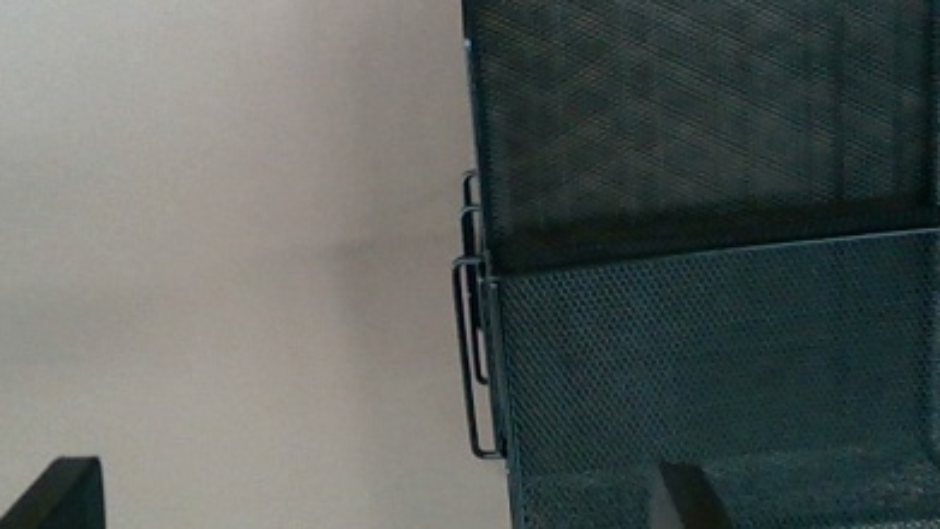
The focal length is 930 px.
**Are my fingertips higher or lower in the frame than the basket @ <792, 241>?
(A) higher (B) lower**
(B) lower

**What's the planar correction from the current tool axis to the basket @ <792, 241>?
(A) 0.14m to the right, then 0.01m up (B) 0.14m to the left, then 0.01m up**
(A) 0.14m to the right, then 0.01m up

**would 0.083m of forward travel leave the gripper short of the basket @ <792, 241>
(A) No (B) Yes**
(B) Yes

